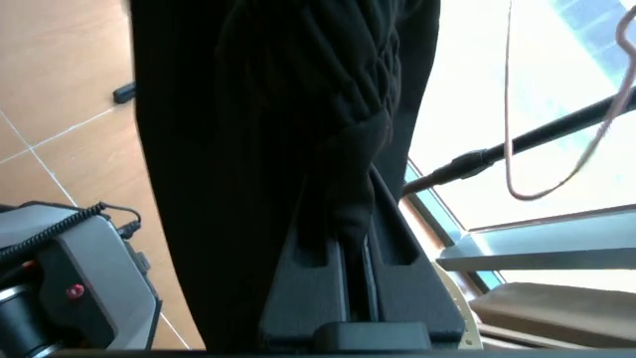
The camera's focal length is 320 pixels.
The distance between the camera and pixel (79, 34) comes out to 104.6 cm.
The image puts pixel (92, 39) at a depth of 105.9 cm.
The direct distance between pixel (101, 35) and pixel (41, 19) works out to 17.0 cm.
